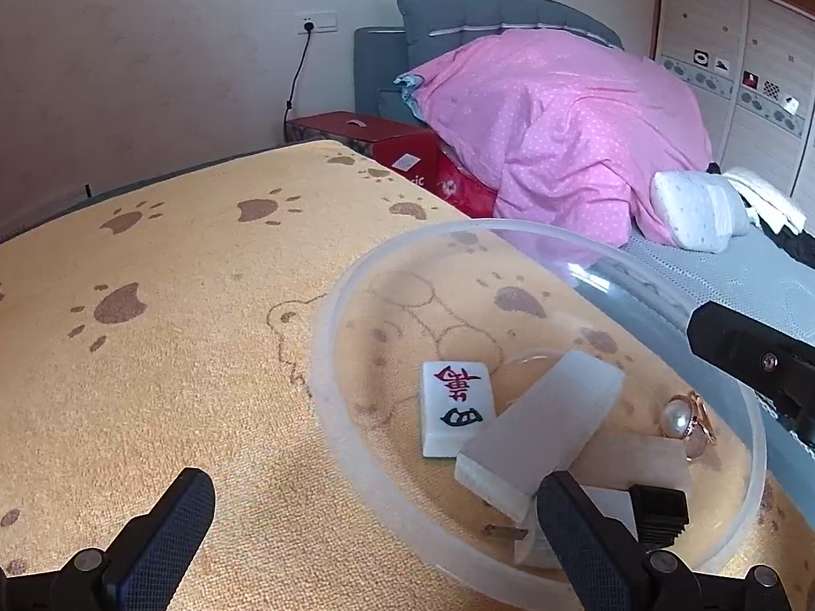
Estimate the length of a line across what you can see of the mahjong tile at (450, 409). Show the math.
Actual size ~ 3.0 cm
Endpoints: (420, 410), (495, 408)
Apparent size = sqrt((495 - 420)**2 + (410 - 408)**2) = 75 px
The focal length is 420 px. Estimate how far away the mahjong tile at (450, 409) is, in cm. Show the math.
Depth = focal length * actual size / apparent size = 420 * 3.0 / 75 = 16.8 cm
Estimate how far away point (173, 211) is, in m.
0.322
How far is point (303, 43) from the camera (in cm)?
122.6
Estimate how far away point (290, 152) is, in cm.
43.0
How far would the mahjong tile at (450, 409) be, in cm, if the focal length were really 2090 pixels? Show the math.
Depth = focal length * actual size / apparent size = 2090 * 3.0 / 75 = 83.6 cm
